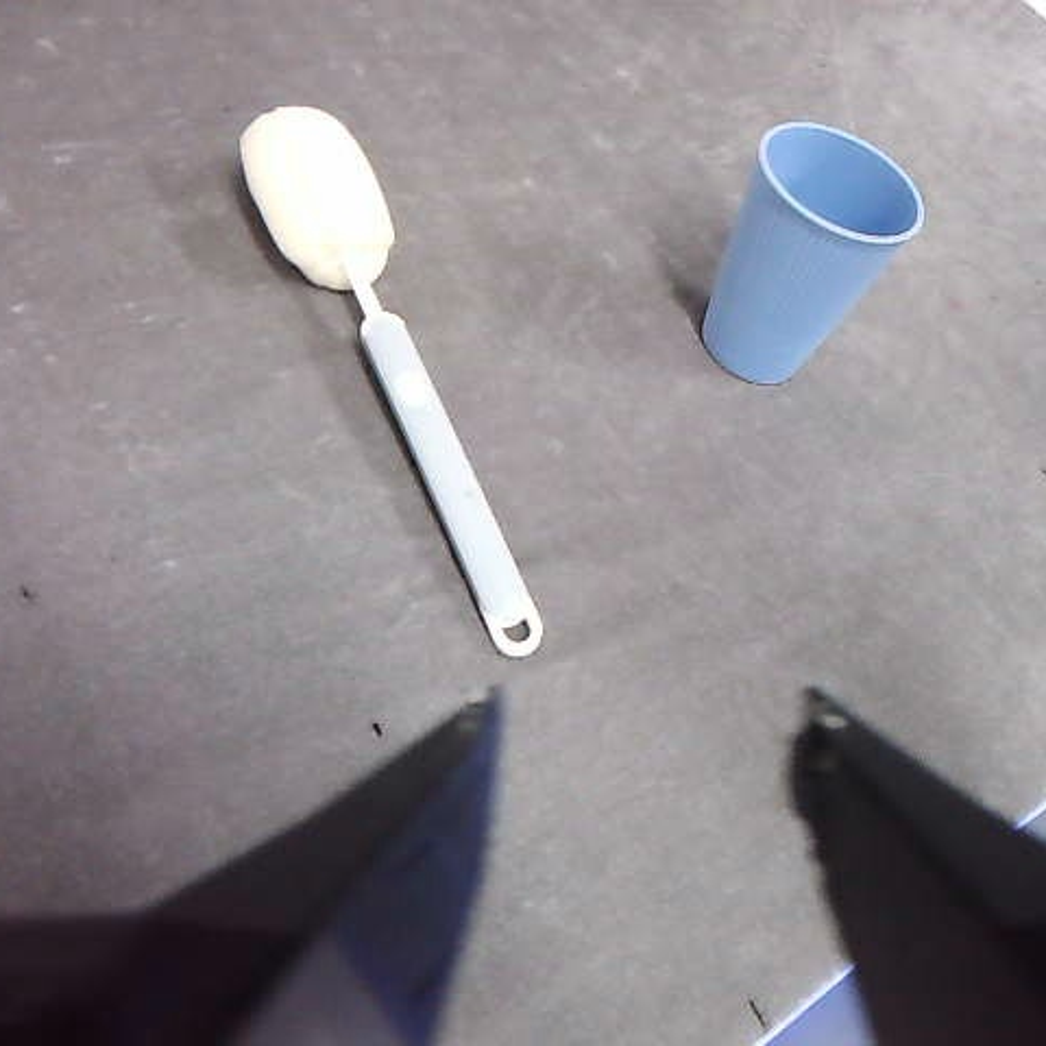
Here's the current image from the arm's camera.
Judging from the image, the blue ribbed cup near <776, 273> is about 123 millimeters long.
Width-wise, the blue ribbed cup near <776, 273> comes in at 69 millimeters.
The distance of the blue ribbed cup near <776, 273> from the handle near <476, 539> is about 191 millimeters.
